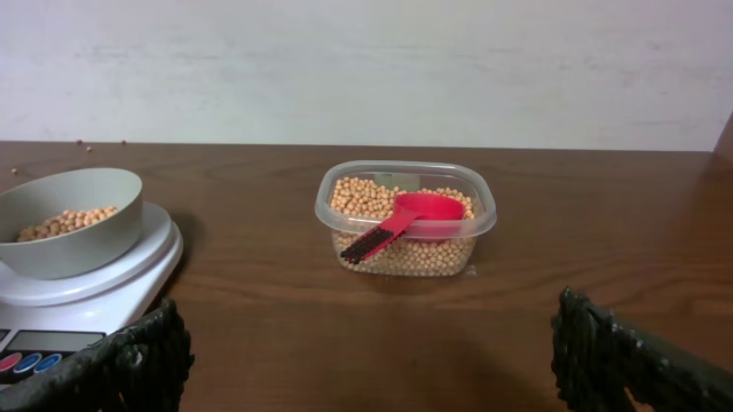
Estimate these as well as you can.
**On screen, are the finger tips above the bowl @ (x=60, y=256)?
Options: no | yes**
no

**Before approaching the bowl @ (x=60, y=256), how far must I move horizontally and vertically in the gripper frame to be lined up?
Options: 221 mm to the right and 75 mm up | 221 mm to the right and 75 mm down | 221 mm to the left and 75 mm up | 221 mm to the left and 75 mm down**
221 mm to the left and 75 mm down

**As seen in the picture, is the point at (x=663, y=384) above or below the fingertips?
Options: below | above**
below

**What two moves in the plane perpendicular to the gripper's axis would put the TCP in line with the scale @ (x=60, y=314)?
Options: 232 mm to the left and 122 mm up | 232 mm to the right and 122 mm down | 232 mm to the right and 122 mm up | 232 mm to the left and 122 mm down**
232 mm to the left and 122 mm down

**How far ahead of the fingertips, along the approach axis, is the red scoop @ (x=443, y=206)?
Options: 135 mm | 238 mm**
238 mm

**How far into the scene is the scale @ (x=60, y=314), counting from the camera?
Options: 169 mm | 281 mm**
281 mm

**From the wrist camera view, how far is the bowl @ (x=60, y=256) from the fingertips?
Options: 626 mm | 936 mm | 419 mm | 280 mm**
280 mm

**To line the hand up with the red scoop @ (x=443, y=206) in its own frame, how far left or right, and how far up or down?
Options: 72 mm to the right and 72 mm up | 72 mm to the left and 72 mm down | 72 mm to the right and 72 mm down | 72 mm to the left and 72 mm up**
72 mm to the right and 72 mm down

